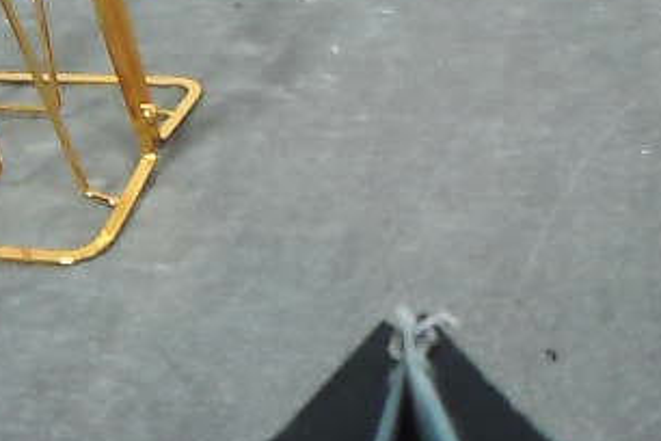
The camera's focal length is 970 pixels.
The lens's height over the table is 21.3 cm.
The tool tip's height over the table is 11.7 cm.
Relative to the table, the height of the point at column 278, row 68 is 0.0 cm.
